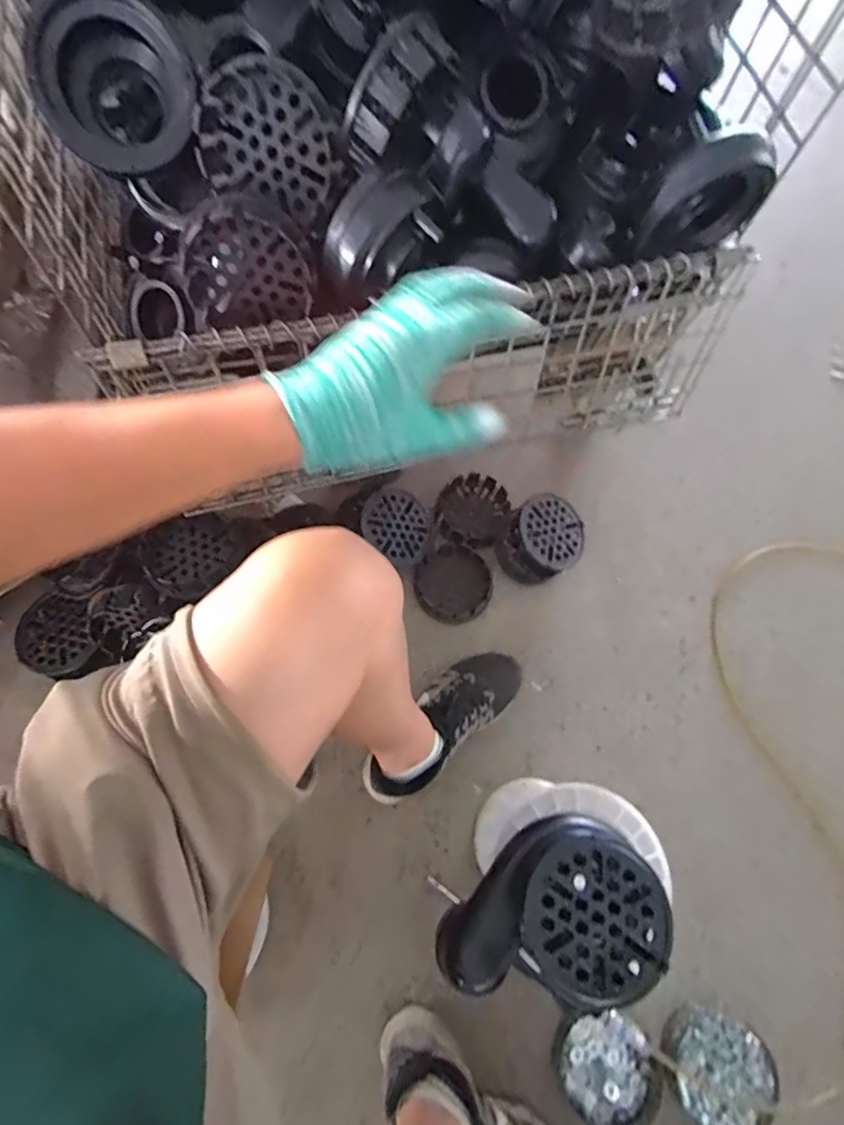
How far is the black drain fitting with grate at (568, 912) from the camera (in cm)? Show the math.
Edge pixels: (435, 934), (672, 933)
Physical span ≈ 23.2 cm
Span in the image = √((672 − 435)² + (934 − 933)²) = 237 px
Focal length ≈ 510 px
Distance = focal length × physical span / span in the image = 510 × 23.2 / 237 = 49.9 cm
